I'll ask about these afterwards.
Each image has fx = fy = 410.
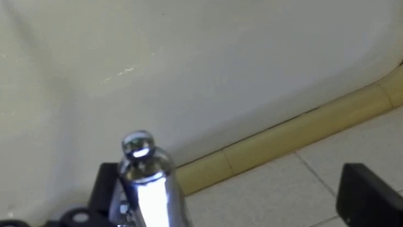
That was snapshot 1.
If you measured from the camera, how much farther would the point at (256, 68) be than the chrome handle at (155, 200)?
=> About 28.7 cm further away.
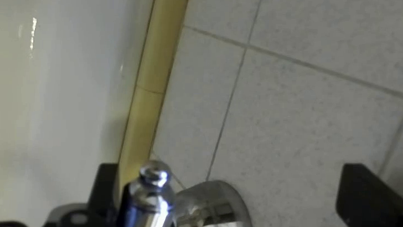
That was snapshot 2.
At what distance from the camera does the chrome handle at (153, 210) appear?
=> The depth is 13.9 cm.
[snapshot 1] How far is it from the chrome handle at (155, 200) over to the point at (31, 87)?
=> About 37.7 cm.
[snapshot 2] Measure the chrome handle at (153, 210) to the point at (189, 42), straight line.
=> About 19.9 cm, straight-line.
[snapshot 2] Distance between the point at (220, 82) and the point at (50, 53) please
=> Estimated: 24.8 cm.
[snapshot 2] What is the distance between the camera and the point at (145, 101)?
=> It's about 34.6 cm away.
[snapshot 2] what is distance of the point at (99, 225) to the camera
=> 10.7 cm or so.
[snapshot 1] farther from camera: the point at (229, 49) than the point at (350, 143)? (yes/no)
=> Yes.
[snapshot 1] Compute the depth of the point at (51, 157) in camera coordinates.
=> The camera is 42.6 cm from the point at (51, 157).
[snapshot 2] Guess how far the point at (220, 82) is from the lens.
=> It's roughly 27.3 cm from the lens.
